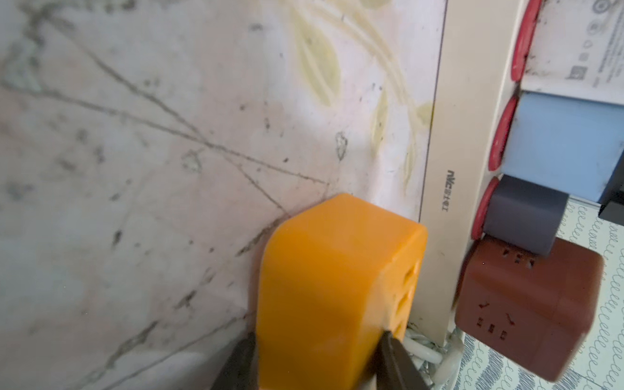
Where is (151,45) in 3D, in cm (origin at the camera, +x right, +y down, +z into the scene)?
(-2.8, -2.4, 5.4)

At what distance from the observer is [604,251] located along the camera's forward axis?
0.664 m

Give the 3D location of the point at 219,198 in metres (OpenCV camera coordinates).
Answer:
(-0.022, 0.001, 0.076)

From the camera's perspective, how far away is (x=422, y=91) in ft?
0.463

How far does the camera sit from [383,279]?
78 mm

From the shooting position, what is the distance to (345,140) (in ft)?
0.352

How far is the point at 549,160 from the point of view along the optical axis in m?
0.149

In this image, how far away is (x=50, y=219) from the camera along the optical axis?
5.2 centimetres

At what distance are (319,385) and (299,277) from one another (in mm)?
27

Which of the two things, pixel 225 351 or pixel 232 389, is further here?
pixel 225 351

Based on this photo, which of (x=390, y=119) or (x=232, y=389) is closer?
(x=232, y=389)

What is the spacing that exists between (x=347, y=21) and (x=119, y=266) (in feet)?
0.263

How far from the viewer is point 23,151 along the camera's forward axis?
0.153 ft

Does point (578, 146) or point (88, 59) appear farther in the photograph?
point (578, 146)

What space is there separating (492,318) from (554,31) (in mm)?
141

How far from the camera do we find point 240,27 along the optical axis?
6.5 cm

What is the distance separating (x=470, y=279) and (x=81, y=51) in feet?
0.640

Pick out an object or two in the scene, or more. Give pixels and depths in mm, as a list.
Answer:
- beige power strip (459,99): 146 mm
